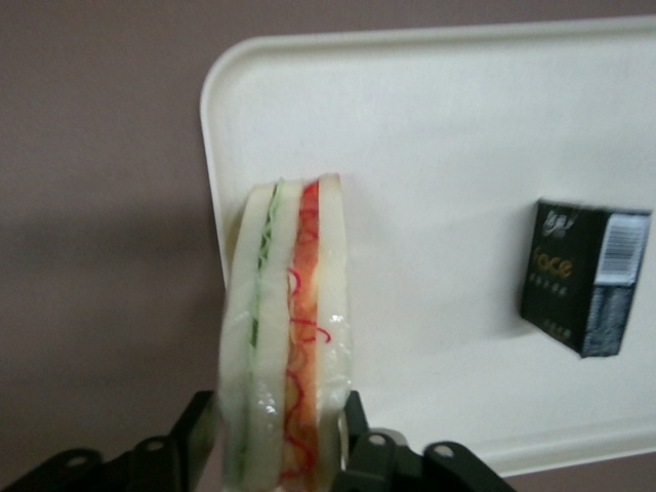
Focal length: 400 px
Point to the sandwich. Answer "N/A" if you can't see it.
(287, 338)
How far into the scene is the surface at (397, 353), counting from the camera? A rough figure will do.
24cm.
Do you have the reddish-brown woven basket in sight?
No.
What is the distance between the surface at (86, 461) and the surface at (196, 232), measured point to point? A rough figure will do.
13cm.
Locate the cream tray and estimate the distance from the camera (cm). Answer "N/A" if you can't see it.
(441, 123), 22cm
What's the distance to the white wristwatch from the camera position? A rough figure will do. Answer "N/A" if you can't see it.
N/A
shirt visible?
No.
